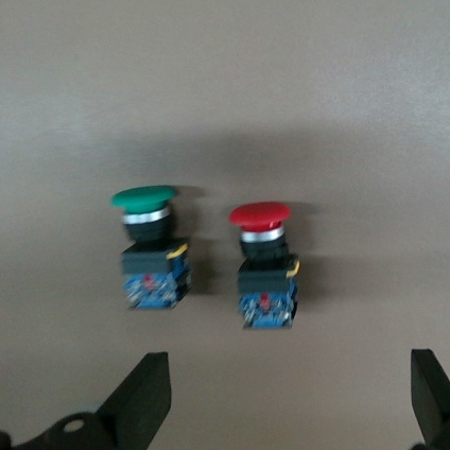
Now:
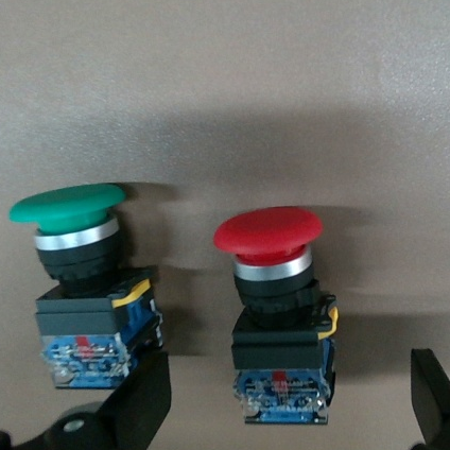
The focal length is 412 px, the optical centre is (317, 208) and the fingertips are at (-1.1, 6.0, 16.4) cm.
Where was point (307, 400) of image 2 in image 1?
[280, 312]
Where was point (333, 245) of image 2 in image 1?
[298, 225]
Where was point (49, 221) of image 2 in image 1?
[132, 206]
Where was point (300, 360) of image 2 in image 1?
[276, 287]
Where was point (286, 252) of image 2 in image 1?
[269, 225]
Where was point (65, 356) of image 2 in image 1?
[137, 287]
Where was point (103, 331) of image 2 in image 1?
[161, 271]
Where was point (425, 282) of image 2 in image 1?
[352, 249]
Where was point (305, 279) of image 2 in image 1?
[280, 242]
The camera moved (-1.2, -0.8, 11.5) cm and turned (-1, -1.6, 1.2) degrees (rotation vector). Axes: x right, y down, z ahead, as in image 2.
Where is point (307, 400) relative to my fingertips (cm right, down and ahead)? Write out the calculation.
In image 1: (280, 312)
Lens distortion: small
Corrected for the turn = (280, 312) rotated by (1, 1.6, -1.2) degrees = (294, 305)
Disparity in y = 305 - 400 = -95 px
Pixels from centre = 305 - 208 = 97 px
Depth = (focal length * move down - pixels from centre * move ahead) / disparity = (412 * (-0.8) - 97 * 11.5) / (-95) = (-329.6 - 1115.5) / (-95) = -1445.1 / (-95) = 15.2 cm
Right of the camera = (x - centre x) * depth / focal length = (307 - 317) * 15.2 / 412 = -0.4 cm
Down from the camera = (y - centre y) * depth / focal length = (400 - 208) * 15.2 / 412 = 7.1 cm
Offset = (right, down, depth) - fingertips = (-0.4, 7.1, 15.2) - (-1.1, 6.0, 16.4) = (0.7, 1.1, -1.2) cm
Between the fingers? maybe
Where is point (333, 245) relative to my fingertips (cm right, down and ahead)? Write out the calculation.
In image 1: (298, 225)
Lens distortion: small
Corrected for the turn = (298, 225) rotated by (1, 1.6, -1.2) degrees = (310, 218)
Disparity in y = 218 - 245 = -27 px
Pixels from centre = 218 - 208 = 10 px
Depth = (focal length * move down - pixels from centre * move ahead) / disparity = (412 * (-0.8) - 10 * 11.5) / (-27) = (-329.6 - 115) / (-27) = -444.6 / (-27) = 16.5 cm
Right of the camera = (x - centre x) * depth / focal length = (333 - 317) * 16.5 / 412 = 0.6 cm
Down from the camera = (y - centre y) * depth / focal length = (245 - 208) * 16.5 / 412 = 1.5 cm
Offset = (right, down, depth) - fingertips = (0.6, 1.5, 16.5) - (-1.1, 6.0, 16.4) = (1.7, -4.5, 0.1) cm
Between the fingers? no
